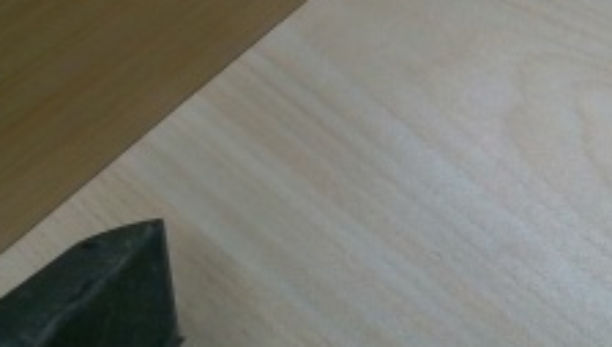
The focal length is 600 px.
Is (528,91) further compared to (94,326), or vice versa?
(528,91)

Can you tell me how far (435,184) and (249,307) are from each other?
39 mm

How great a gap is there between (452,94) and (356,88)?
0.02 m

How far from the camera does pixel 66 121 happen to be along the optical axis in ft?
0.35

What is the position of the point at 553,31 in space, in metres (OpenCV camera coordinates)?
(0.053, -0.030, 0.121)

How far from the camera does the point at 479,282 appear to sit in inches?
3.81

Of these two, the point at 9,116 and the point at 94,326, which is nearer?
the point at 94,326

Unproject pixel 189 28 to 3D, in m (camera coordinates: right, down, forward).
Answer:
(-0.020, -0.026, 0.115)

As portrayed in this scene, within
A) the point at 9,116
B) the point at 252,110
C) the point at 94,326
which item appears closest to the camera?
the point at 94,326

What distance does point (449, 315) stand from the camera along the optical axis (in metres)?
0.10

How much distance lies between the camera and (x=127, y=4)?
103 millimetres

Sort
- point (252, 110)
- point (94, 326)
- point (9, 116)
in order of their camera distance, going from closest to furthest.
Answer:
point (94, 326) → point (9, 116) → point (252, 110)

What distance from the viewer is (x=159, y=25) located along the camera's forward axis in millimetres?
110

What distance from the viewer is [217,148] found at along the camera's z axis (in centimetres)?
11.9

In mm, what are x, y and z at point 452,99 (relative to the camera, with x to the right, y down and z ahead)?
(29, -15, 116)

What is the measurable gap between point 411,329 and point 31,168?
6.9cm

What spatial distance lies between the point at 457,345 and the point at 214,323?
0.132 feet

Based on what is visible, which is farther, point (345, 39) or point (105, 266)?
point (345, 39)

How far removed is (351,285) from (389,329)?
10 mm

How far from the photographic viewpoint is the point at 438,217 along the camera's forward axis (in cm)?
10.4

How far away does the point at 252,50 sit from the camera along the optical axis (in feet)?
0.42

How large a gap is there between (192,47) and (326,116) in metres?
0.03

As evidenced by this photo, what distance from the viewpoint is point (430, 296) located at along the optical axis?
0.10 metres
